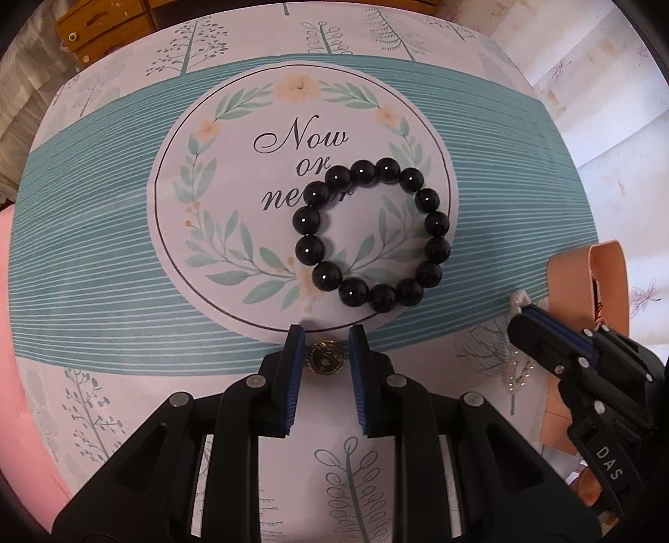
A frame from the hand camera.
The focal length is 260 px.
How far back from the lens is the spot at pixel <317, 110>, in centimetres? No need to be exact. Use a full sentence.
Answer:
The spot at pixel <317, 110> sits 15 cm from the camera.
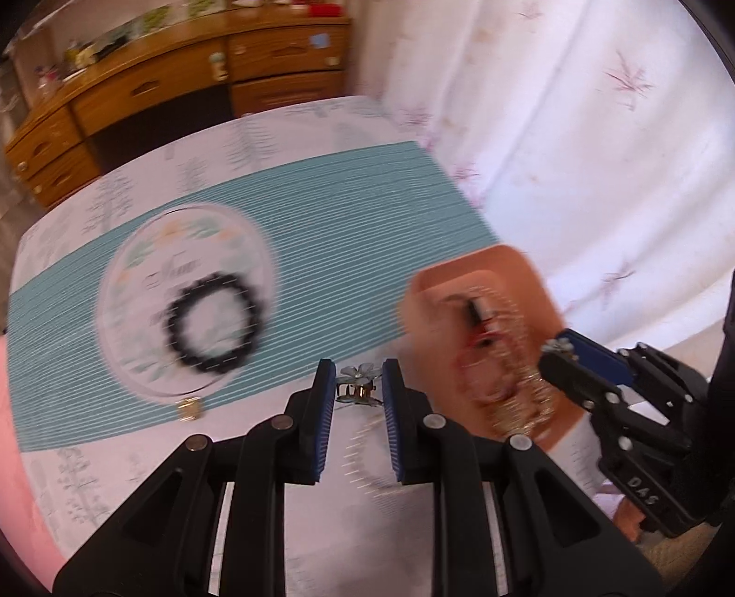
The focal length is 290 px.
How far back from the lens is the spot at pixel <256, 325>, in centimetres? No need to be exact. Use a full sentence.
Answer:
The spot at pixel <256, 325> sits 22 cm from the camera.
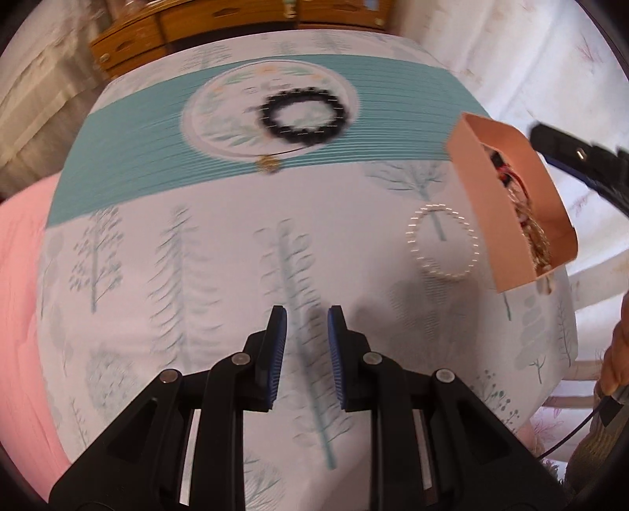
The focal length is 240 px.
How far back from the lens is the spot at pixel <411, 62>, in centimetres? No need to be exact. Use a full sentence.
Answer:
The spot at pixel <411, 62> sits 29 cm from the camera.
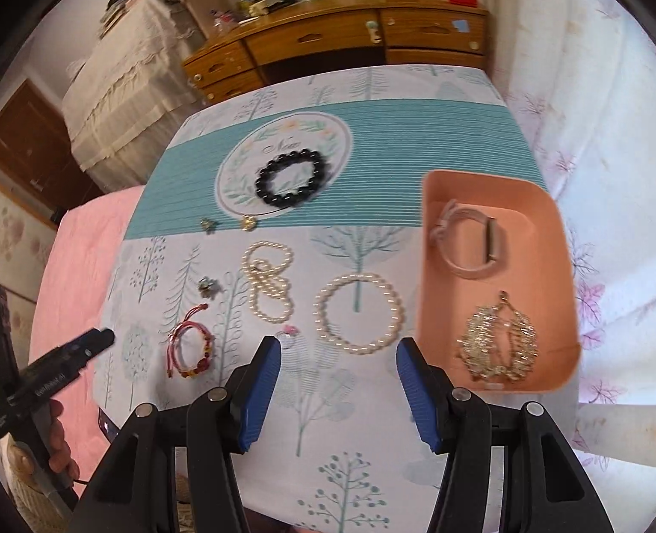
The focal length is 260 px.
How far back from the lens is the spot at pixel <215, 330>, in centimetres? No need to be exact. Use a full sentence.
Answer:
The spot at pixel <215, 330> sits 25 cm from the camera.
